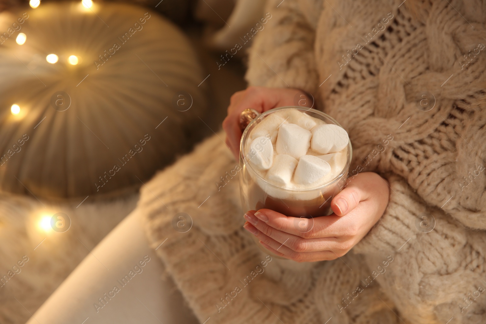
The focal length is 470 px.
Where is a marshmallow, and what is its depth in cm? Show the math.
Location: (328, 139)
Endpoints: (310, 140), (348, 137)
Span in pixels = sqrt((348 - 310)^2 + (140 - 137)^2) = 38 px
Physical span ≈ 3.0 cm
Depth = focal length * physical span / span in pixels = 470 * 3.0 / 38 = 37.1 cm
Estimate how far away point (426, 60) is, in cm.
44.1
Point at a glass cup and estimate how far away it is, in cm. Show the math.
Location: (285, 195)
Endpoints: (241, 172), (337, 192)
Span in pixels = sqrt((337 - 241)^2 + (192 - 172)^2) = 98 px
Physical span ≈ 8.1 cm
Depth = focal length * physical span / span in pixels = 470 * 8.1 / 98 = 38.8 cm
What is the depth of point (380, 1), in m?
0.458
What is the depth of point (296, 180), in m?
0.355
